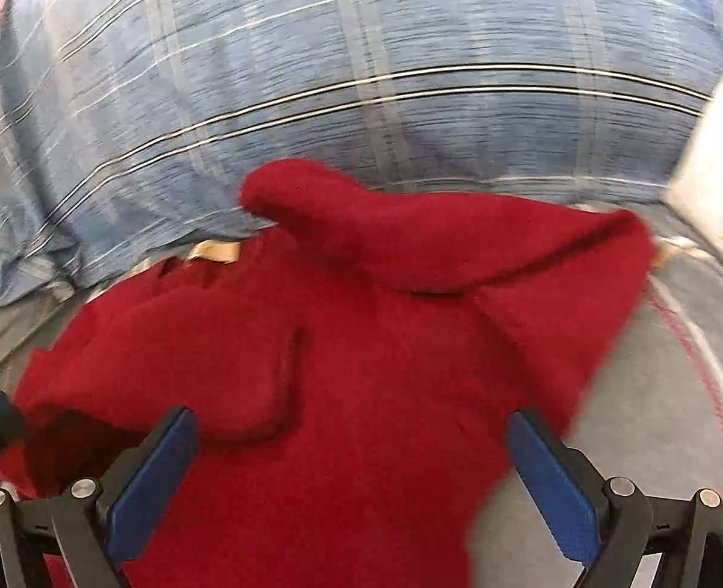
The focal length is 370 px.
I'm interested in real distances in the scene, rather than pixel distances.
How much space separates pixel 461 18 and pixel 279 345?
254mm

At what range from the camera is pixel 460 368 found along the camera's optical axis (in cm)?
18.8

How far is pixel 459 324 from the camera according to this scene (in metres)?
0.206

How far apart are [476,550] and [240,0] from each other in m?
0.382

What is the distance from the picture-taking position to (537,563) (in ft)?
0.404

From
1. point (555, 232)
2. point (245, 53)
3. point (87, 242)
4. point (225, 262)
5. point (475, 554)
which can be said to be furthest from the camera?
point (87, 242)

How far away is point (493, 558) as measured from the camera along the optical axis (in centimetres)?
13.1

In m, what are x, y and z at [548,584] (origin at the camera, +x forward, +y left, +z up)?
(0.115, -0.087, -0.131)

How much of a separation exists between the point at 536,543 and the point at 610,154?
0.275 m

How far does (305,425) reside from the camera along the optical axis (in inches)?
7.38

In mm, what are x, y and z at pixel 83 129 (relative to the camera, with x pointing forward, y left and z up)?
(275, 282, 171)

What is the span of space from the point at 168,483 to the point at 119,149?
0.330 metres

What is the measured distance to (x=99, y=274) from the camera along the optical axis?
0.384m

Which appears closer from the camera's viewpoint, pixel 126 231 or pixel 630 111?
pixel 630 111

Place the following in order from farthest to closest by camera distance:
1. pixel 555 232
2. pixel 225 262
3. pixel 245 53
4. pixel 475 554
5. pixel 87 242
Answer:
pixel 87 242 > pixel 225 262 > pixel 245 53 > pixel 555 232 > pixel 475 554

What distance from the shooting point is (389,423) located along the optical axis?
177 millimetres

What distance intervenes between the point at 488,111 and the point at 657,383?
0.212 meters

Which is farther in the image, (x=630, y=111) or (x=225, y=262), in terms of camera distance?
(x=225, y=262)

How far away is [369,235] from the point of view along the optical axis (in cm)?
21.5

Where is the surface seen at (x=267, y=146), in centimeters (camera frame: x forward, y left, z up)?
(27.4, 7.3, 11.7)

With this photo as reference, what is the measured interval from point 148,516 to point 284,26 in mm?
298

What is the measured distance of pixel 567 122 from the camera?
8.97 inches

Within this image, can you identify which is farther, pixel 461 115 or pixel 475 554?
pixel 461 115
